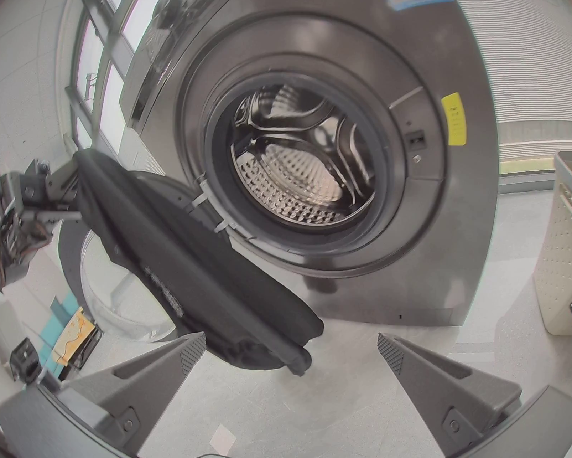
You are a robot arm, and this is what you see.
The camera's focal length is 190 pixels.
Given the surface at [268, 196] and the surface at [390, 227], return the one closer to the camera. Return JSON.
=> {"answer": "surface at [390, 227]"}
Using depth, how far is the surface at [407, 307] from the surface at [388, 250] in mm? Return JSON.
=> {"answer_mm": 184}
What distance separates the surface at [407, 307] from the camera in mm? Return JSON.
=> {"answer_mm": 343}
